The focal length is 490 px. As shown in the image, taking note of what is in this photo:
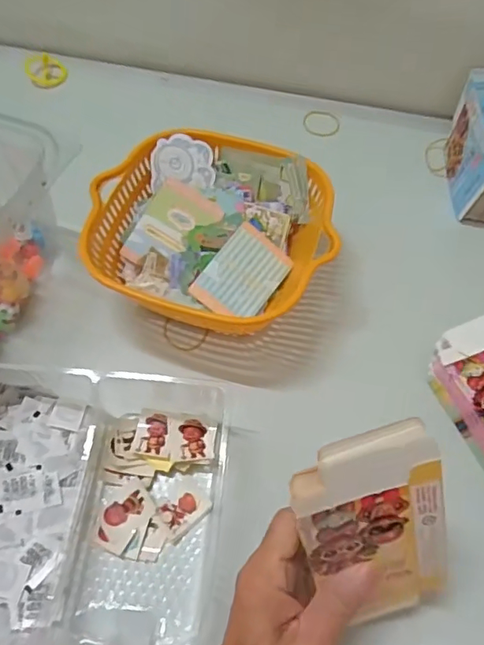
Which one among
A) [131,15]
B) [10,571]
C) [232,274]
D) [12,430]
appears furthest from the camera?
[131,15]

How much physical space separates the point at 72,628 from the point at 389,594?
0.218m

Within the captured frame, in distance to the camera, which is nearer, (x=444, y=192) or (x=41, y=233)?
(x=41, y=233)

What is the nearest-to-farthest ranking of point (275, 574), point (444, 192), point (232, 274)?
point (275, 574)
point (232, 274)
point (444, 192)

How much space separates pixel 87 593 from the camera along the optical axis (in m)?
0.354

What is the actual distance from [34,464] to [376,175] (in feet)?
1.608

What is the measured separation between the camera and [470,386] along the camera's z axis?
393 millimetres

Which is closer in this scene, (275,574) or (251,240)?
(275,574)

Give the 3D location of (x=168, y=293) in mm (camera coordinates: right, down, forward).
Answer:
(-68, -27, 452)

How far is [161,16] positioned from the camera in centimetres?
106.4

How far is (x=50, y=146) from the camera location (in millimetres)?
399

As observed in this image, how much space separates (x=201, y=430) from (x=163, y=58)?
3.247 ft

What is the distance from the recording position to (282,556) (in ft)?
0.987

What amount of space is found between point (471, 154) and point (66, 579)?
1.778 ft

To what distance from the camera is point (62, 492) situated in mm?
370

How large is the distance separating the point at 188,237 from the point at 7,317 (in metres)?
0.180

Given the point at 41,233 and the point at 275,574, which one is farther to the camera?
the point at 41,233

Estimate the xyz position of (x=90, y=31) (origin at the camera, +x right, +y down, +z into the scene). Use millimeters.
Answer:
(-298, -570, 961)

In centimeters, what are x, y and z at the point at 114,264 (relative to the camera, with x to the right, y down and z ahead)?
(-11.7, -5.3, 45.0)

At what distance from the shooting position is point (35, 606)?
0.342 m

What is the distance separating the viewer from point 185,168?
0.473 m

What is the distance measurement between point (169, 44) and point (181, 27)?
4.8cm

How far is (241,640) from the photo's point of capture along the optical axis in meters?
0.285
